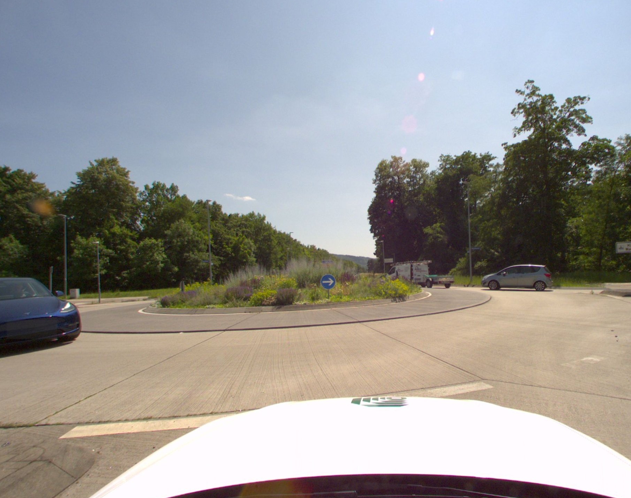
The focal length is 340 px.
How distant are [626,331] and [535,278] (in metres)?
13.6

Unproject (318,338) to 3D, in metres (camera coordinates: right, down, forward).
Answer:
(0.12, 1.91, 7.28)

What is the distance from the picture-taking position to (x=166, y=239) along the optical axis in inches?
1964

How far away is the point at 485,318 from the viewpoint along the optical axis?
857 centimetres

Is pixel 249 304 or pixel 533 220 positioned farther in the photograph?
pixel 533 220

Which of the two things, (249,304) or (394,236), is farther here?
(394,236)

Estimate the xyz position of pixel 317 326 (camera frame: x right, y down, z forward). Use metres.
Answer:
(0.13, 1.99, 8.72)

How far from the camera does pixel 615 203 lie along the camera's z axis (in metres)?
28.8

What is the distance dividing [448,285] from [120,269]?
4320 centimetres

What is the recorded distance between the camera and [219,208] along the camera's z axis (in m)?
70.4

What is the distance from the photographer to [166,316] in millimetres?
12826

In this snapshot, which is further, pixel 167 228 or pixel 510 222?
pixel 167 228

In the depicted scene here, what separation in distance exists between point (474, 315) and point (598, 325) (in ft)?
9.94

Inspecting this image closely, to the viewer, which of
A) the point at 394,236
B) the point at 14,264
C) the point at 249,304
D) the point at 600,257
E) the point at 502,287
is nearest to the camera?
the point at 249,304

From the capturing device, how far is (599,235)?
31725 mm

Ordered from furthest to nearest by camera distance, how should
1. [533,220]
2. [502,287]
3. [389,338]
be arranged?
[533,220]
[502,287]
[389,338]

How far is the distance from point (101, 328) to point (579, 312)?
1417cm

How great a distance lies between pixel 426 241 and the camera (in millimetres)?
51378

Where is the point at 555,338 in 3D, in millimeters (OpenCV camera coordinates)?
(4752, 1734, 5893)

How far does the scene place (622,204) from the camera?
27316 millimetres

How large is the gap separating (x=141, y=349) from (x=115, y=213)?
163 ft

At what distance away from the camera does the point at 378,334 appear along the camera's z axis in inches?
289

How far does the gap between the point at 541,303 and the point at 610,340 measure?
654 cm
